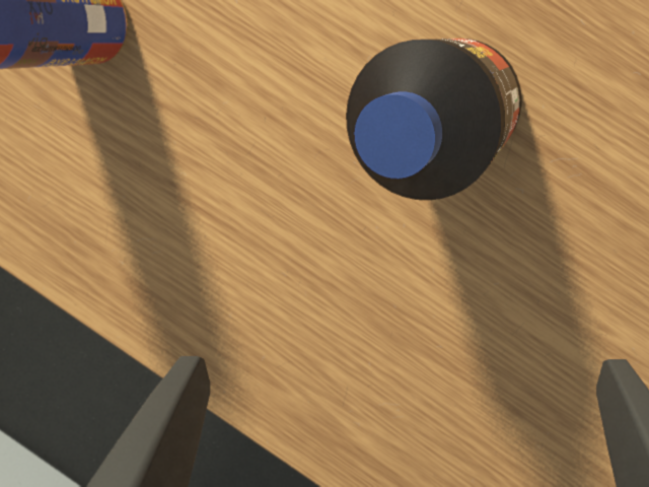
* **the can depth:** 33.8 cm
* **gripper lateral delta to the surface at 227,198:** 11.7 cm left
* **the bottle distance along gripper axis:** 11.6 cm
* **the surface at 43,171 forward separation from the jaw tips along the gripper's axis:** 28.7 cm
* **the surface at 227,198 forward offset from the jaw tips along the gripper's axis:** 25.2 cm
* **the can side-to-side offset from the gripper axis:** 18.5 cm left
